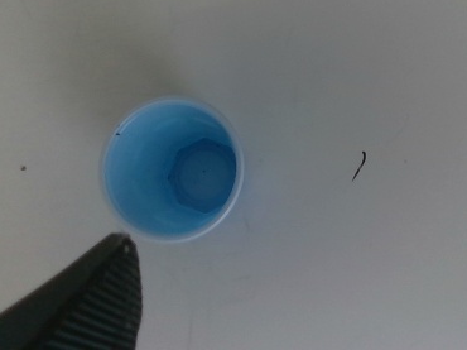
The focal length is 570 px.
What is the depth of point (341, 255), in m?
0.337
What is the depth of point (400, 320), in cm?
32.9
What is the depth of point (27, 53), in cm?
37.6
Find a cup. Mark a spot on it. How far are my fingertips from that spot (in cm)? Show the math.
Where the fingertips would meet: at (308, 279), depth ≈ 11.9 cm
Cup: at (173, 167), depth ≈ 35.2 cm
Forward = object depth - fingertip depth = 35.2 - 11.9 = 23.3 cm
Right of the fingertips ≈ -6.9 cm
Down from the fingertips ≈ -0.6 cm
Distance = √(forward² + right² + down²) = √(23.3² + (-6.9)² + (-0.6)²) = 24.3 cm
